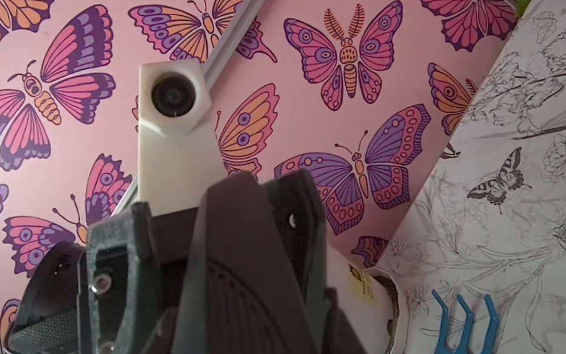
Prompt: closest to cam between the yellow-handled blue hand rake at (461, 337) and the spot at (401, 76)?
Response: the yellow-handled blue hand rake at (461, 337)

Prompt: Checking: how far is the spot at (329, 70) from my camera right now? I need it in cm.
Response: 70.2 cm

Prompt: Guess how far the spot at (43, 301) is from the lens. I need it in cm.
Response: 22.9 cm

